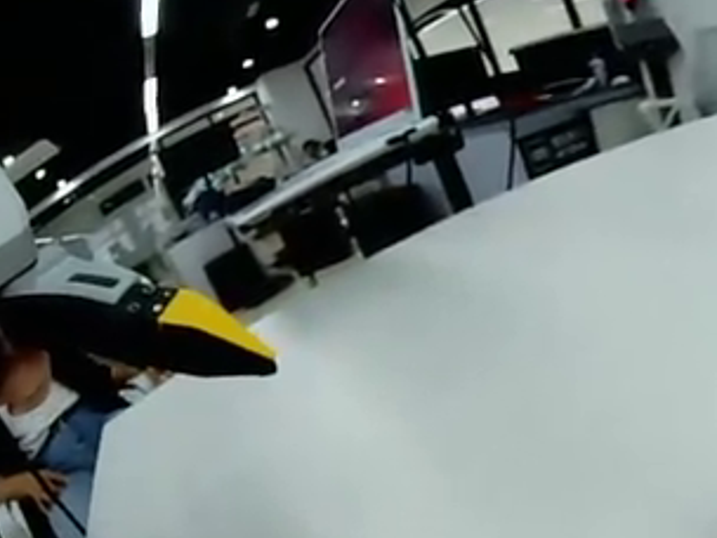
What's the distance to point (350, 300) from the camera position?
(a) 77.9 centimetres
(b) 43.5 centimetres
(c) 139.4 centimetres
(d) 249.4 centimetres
(b) 43.5 centimetres
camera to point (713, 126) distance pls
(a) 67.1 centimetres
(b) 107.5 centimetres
(a) 67.1 centimetres
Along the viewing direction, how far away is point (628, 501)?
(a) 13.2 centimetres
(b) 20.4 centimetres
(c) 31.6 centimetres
(a) 13.2 centimetres
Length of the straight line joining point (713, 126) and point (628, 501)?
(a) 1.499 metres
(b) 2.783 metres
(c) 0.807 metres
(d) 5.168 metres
(c) 0.807 metres
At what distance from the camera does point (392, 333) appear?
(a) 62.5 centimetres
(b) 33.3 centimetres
(b) 33.3 centimetres
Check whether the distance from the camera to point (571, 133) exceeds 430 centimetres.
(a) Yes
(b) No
(b) No
